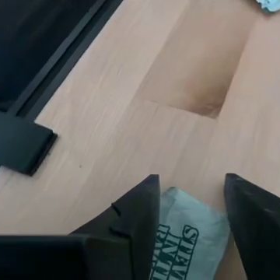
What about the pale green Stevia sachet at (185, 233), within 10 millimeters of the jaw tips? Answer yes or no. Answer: no
